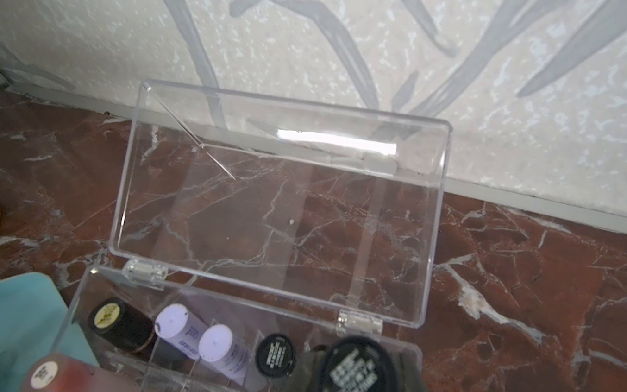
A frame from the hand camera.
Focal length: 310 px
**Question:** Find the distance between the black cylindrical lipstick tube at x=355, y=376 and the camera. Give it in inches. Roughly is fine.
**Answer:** About 3 in

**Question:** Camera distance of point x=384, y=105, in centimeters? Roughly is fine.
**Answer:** About 32 cm

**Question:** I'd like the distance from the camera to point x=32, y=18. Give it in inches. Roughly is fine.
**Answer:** About 17 in

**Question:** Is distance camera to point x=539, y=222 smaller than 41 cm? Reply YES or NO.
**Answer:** YES

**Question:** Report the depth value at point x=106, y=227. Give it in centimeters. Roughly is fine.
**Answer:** About 33 cm

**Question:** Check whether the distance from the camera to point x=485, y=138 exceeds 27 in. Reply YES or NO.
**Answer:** NO

